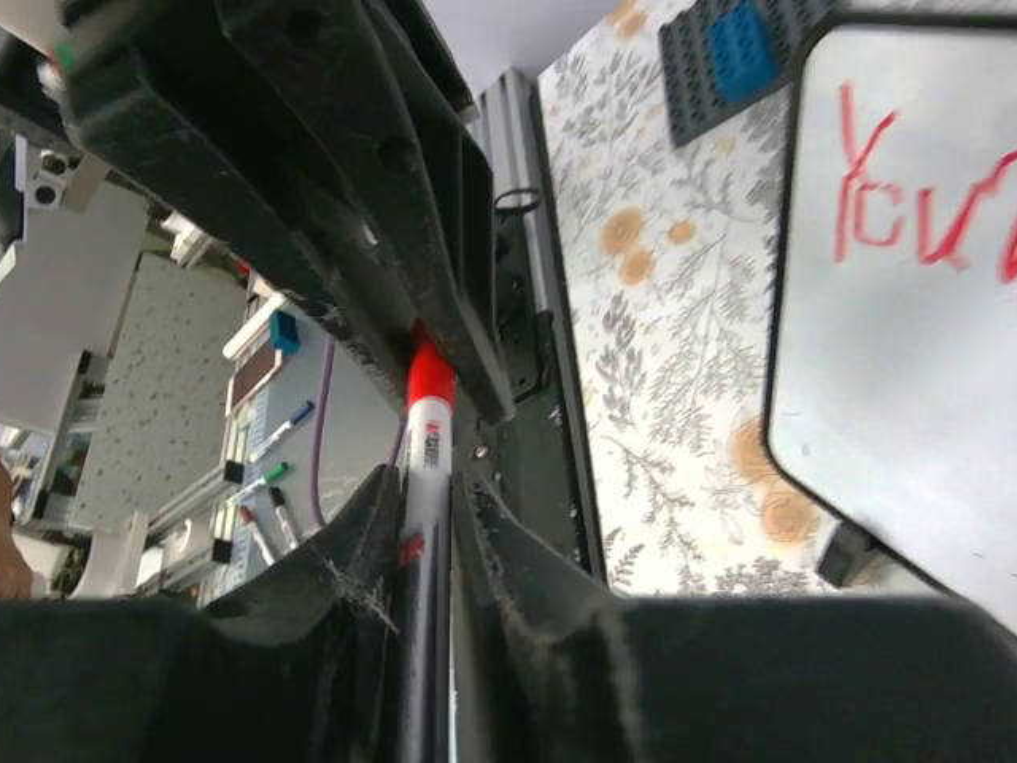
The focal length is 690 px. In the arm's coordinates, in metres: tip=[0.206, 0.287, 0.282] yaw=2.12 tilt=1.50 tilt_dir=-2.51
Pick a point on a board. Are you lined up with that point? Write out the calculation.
Board: at (930, 398)
Spot straight below the gripper: (425, 473)
Offset right in the image ≈ 0.066 m
Offset up in the image ≈ 0.068 m
Image right, in the arm's axes = (cos(yaw), sin(yaw)) = (cos(2.12), sin(2.12)) = (-0.522, 0.853)
Image up, in the arm's axes = (-sin(yaw), cos(yaw)) = (-0.853, -0.522)
Move = offset right × image right + offset up × image up = 0.066 × (-0.522, 0.853) + 0.068 × (-0.853, -0.522) = (-0.092, 0.021) m
New position = tip + move = (0.206, 0.287) + (-0.092, 0.021) = (0.114, 0.308) m
Length of the move = √((-0.092)² + 0.021²) = 0.094 m
Lined up (within 0.02 m)? 0.094 ≥ 0.02, so no
